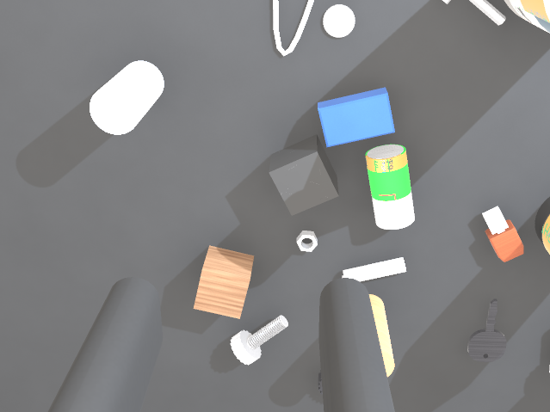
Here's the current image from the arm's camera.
viewer distance to the coin located at (338, 21) - 38.4 centimeters.
spatial distance the block located at (304, 175) to the hex key located at (487, 10) - 14.5 centimeters.
Euclidean the cylinder located at (126, 97)–the nut located at (305, 246) - 16.6 centimeters.
sensor-to-block located at (304, 175) distance - 39.4 centimeters.
the battery located at (390, 186) camera distance - 40.1 centimeters.
distance camera to point (368, 117) - 39.3 centimeters.
